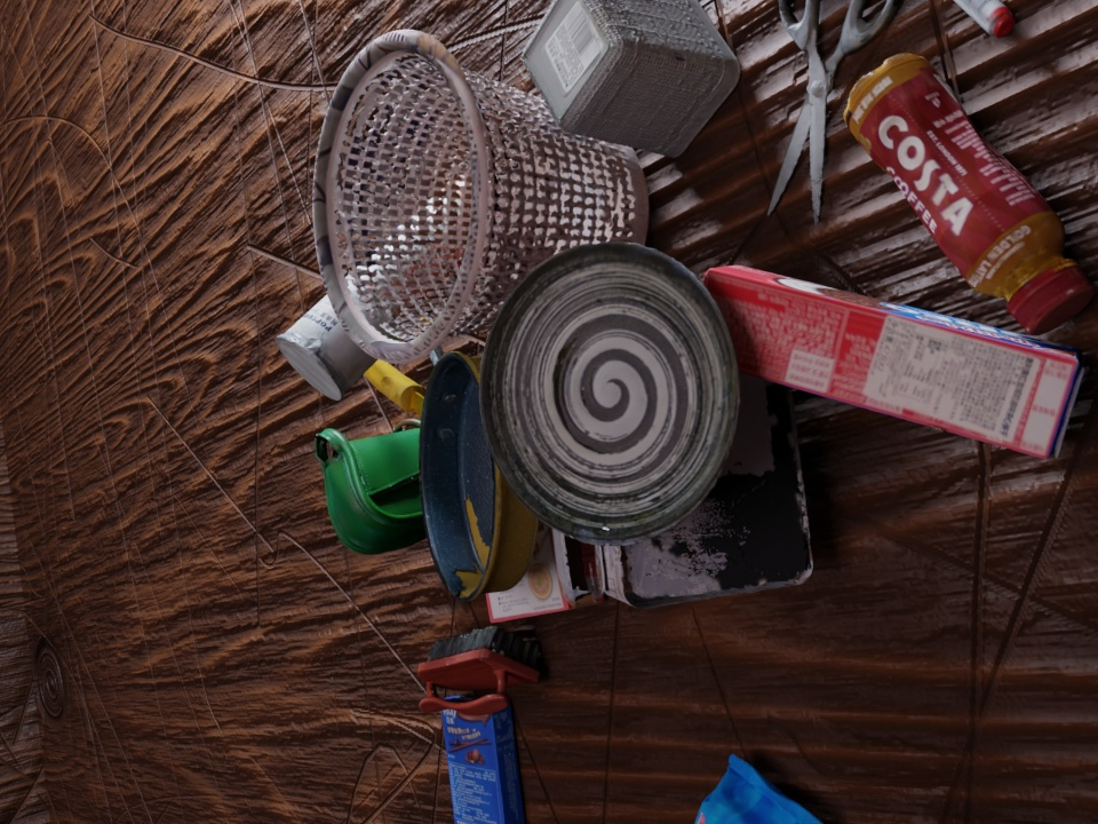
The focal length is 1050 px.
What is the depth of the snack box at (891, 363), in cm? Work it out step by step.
Edges: (704, 283), (1079, 387)
Physical span parallel to the image plane ≈ 21.9 cm
Span in the image = sqrt((1079 - 704)^2 + (387 - 283)^2) = 389 px
Depth = focal length * physical span / span in the image = 1050 * 21.9 / 389 = 59.1 cm
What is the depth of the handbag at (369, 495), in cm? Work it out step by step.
Edges: (370, 436), (369, 554)
Physical span parallel to the image plane ≈ 11.1 cm
Span in the image = sqrt((370 - 369)^2 + (554 - 436)^2) = 118 px
Depth = focal length * physical span / span in the image = 1050 * 11.1 / 118 = 98.8 cm
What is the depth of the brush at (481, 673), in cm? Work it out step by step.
Edges: (417, 671), (546, 671)
Physical span parallel to the image plane ≈ 11.8 cm
Span in the image = 546 - 417 = 129 px
Depth = focal length * physical span / span in the image = 1050 * 11.8 / 129 = 96.0 cm
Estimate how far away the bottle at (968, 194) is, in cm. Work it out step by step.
Edges: (874, 68), (1069, 320)
Physical span parallel to the image plane ≈ 17.7 cm
Span in the image = sqrt((1069 - 874)^2 + (320 - 68)^2) = 319 px
Depth = focal length * physical span / span in the image = 1050 * 17.7 / 319 = 58.3 cm
